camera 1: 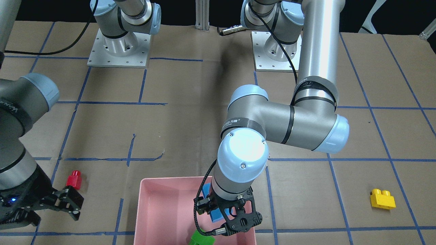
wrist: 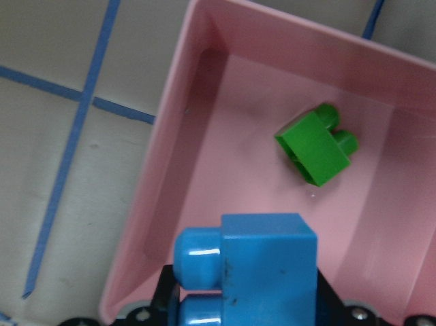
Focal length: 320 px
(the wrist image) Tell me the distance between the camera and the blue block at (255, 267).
12.4 centimeters.

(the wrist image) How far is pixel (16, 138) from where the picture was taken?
30.9 centimeters or so.

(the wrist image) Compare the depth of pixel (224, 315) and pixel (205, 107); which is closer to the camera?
The closer one is pixel (224, 315).

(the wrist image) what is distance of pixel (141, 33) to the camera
Around 30.7 centimeters.

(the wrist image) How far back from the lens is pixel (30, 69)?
I'd say 30.3 centimeters.

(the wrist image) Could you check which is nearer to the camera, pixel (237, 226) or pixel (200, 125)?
That would be pixel (237, 226).

